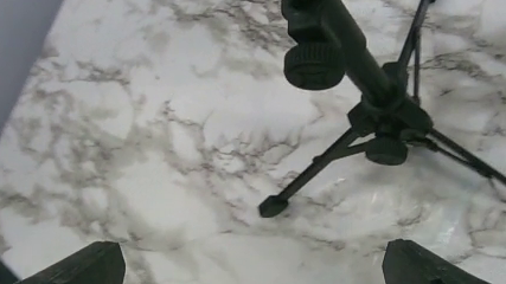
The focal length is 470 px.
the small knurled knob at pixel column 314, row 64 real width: 2.1cm
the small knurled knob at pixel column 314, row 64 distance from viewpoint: 16.2cm
